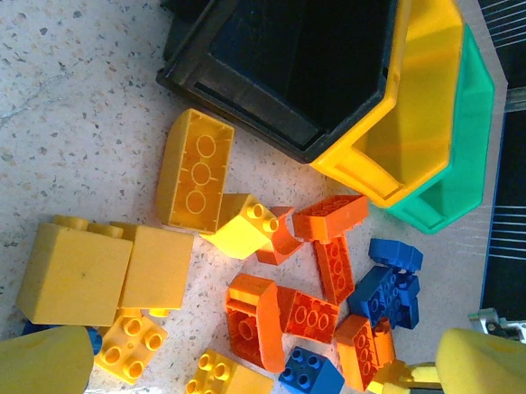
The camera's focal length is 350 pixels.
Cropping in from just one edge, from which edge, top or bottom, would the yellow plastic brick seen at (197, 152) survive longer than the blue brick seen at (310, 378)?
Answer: Bottom.
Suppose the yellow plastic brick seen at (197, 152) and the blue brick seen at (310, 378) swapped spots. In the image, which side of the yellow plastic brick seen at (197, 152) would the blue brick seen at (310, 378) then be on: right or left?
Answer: Left.
